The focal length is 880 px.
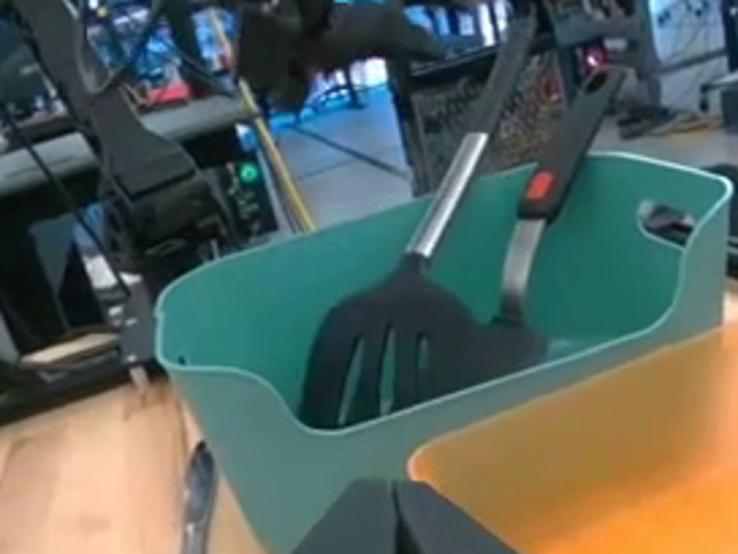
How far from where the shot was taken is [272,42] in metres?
0.528

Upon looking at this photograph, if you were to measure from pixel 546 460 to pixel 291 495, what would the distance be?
11.3 cm

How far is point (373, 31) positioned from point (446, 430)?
0.925 feet

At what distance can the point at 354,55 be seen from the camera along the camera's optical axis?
55.3 centimetres

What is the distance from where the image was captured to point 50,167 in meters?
1.110

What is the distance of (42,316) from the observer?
1.172 metres

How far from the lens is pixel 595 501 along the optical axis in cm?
39.2

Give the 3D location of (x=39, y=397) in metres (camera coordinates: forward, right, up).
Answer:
(0.723, -0.280, -0.102)

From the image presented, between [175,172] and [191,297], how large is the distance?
0.787 feet

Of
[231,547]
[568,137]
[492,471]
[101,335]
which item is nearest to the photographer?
[492,471]

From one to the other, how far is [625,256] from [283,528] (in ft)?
0.823

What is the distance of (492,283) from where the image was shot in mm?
560

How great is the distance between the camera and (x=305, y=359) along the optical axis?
1.747 ft

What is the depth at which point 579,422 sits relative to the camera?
381 mm

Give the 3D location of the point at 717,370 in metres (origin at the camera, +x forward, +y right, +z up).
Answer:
(0.401, 0.156, -0.043)

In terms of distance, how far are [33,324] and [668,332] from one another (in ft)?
3.208

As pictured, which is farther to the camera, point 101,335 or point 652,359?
point 101,335

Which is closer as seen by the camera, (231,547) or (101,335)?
(231,547)

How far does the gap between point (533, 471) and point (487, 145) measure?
0.235 metres

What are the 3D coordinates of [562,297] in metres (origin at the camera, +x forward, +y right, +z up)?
(0.552, 0.119, -0.014)

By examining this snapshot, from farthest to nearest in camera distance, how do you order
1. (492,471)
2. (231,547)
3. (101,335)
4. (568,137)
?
(101,335) > (568,137) > (231,547) > (492,471)

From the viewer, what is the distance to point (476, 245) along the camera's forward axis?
554mm
